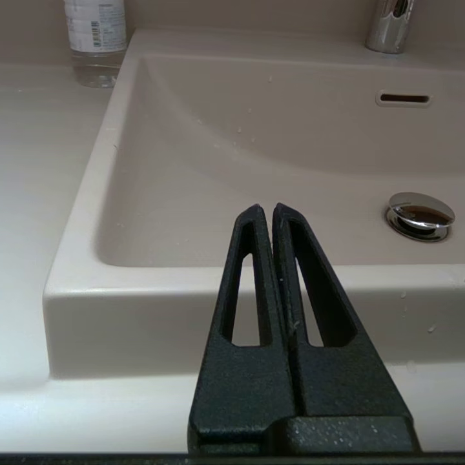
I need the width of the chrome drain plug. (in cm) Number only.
6.3
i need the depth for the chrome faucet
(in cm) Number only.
50.8
